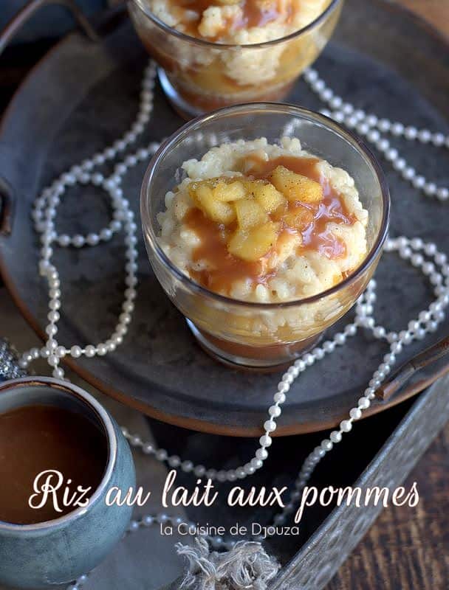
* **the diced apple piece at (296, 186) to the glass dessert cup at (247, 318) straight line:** 5.0 centimetres
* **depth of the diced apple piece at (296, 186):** 42.0 centimetres
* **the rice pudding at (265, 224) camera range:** 41.1 centimetres
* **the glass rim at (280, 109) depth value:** 45.6 centimetres
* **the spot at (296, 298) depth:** 41.3 centimetres
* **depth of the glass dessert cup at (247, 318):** 41.2 centimetres
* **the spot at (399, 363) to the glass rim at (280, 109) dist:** 10.8 centimetres
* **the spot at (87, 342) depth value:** 46.4 centimetres
